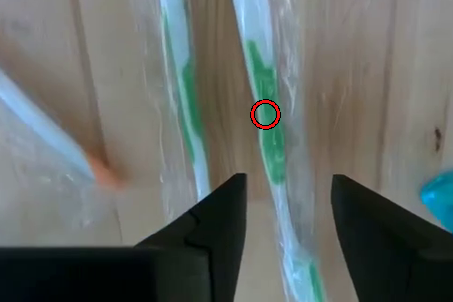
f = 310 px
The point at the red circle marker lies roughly 3 centimeters from the fingertips.
